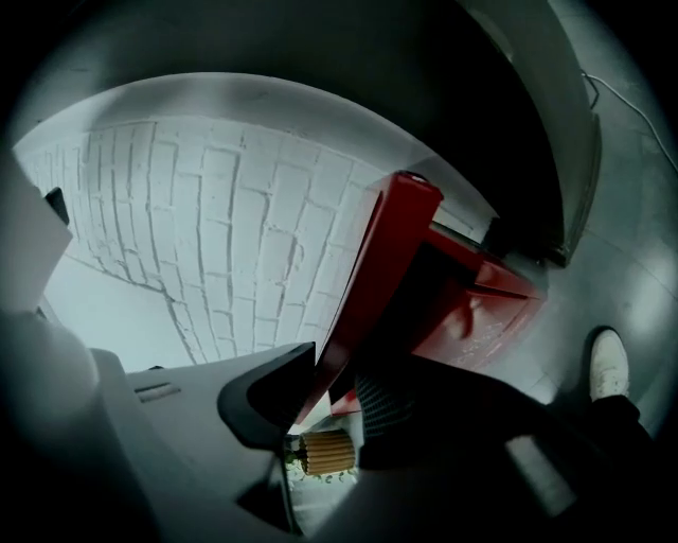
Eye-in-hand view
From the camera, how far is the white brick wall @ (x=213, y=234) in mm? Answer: 259 mm
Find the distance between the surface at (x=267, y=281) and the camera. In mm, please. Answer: 339 mm
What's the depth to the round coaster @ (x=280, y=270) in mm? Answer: I don't see a round coaster.
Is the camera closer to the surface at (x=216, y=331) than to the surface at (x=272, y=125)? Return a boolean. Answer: False
